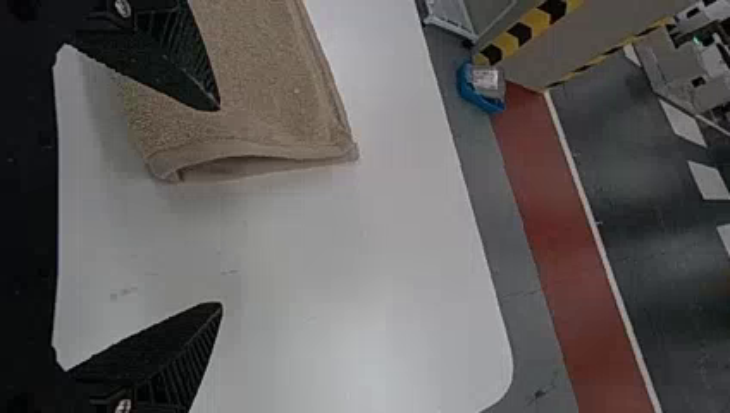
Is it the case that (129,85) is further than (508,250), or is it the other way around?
(508,250)

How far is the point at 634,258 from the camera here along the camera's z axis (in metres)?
2.815

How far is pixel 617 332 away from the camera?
7.452ft

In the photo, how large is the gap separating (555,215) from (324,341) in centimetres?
234.3

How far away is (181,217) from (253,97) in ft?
0.358

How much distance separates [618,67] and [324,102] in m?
5.344

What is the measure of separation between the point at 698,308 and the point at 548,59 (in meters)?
2.750

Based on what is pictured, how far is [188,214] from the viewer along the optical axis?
233 millimetres

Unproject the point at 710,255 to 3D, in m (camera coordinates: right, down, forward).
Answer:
(3.786, 0.565, 4.134)

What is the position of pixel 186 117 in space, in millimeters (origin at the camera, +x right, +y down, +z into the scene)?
(-121, -57, 245)

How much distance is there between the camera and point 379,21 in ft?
1.361

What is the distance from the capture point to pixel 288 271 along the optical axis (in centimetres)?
26.1

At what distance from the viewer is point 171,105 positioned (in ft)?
0.794

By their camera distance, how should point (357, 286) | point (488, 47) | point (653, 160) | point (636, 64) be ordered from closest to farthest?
point (357, 286) < point (488, 47) < point (653, 160) < point (636, 64)

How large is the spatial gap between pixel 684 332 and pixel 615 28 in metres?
2.420

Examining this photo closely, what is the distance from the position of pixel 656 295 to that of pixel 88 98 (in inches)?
142.42

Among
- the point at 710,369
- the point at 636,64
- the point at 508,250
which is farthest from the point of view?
the point at 636,64

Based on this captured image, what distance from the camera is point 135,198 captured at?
21.8cm

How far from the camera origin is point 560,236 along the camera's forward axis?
2248 millimetres

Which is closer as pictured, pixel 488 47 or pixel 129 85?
pixel 129 85

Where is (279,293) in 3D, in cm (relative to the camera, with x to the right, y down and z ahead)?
(-6.1, 6.0, 25.2)

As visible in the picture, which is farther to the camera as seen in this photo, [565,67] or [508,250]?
[565,67]

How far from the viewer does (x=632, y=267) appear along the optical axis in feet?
9.026
